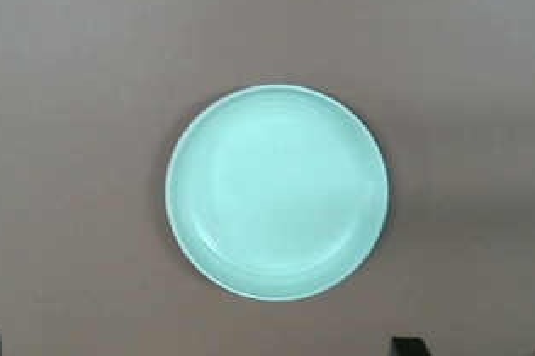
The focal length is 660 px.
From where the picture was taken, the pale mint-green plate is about 0.615 m away.
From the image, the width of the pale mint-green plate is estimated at 0.201 m.
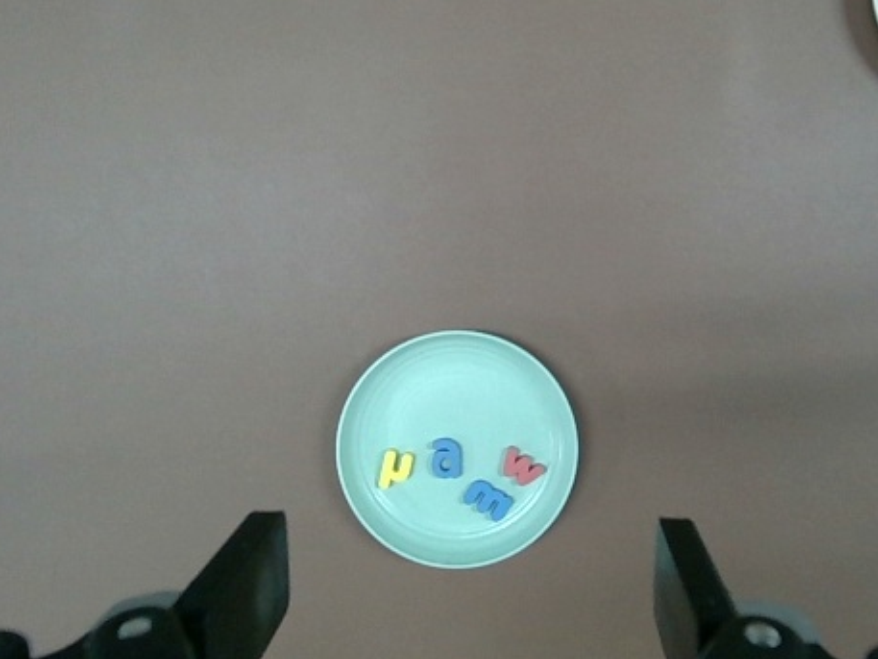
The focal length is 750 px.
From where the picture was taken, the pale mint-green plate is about 0.635 m away.
